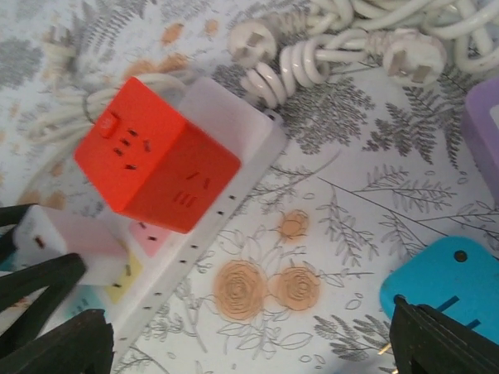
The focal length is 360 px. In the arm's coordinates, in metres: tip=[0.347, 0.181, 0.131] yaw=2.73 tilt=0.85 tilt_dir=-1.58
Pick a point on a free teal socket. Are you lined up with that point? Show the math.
Free teal socket: at (453, 279)
Where the gripper would land if it went straight down: (350, 323)
Error right in the image ≈ 0.053 m
Error up in the image ≈ 0.020 m
Image right, in the arm's axes = (cos(yaw), sin(yaw)) = (cos(2.73), sin(2.73)) = (-0.916, 0.400)
Image up, in the arm's axes = (-sin(yaw), cos(yaw)) = (-0.400, -0.916)
Move = error right × image right + error up × image up = 0.053 × (-0.916, 0.400) + 0.020 × (-0.400, -0.916) = (-0.057, 0.003) m
Goal = tip + move = (0.347, 0.181) + (-0.057, 0.003) = (0.290, 0.184) m
Distance to move = √((-0.057)² + 0.003²) = 0.057 m
Lined up (within 0.02 m)? 0.057 ≥ 0.02, so no
